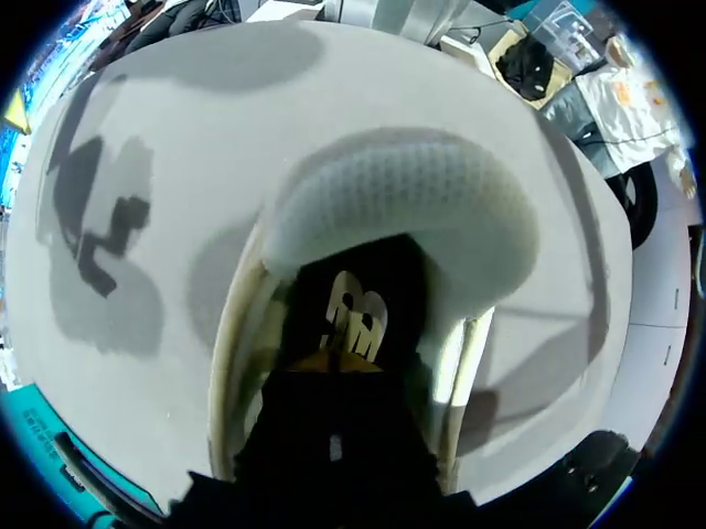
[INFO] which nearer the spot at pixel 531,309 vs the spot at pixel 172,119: The spot at pixel 172,119.
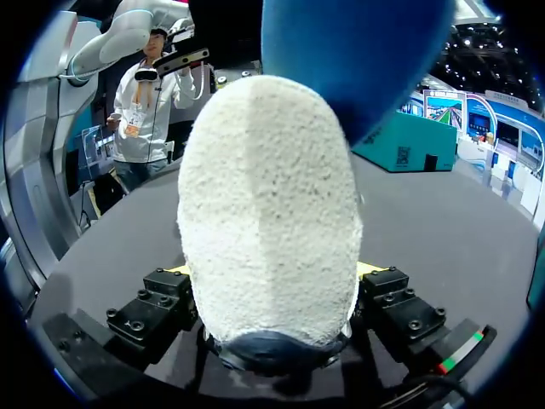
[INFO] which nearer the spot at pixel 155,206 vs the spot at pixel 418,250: The spot at pixel 418,250.
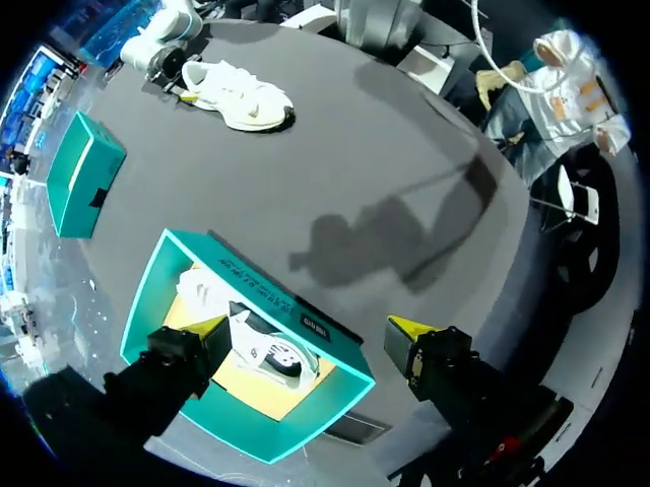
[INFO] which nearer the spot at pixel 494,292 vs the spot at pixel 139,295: The spot at pixel 139,295.
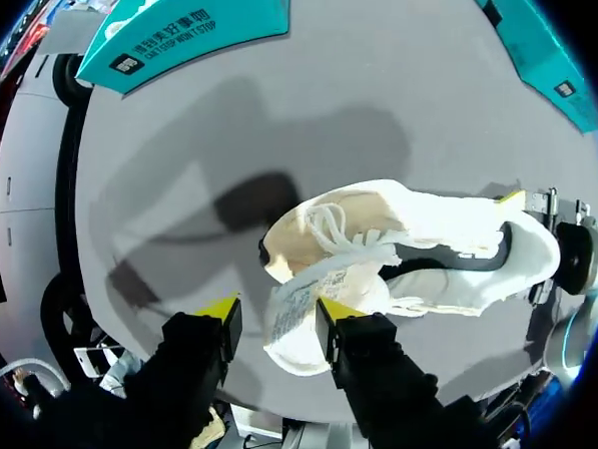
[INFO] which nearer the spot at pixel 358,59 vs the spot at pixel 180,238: The spot at pixel 358,59.
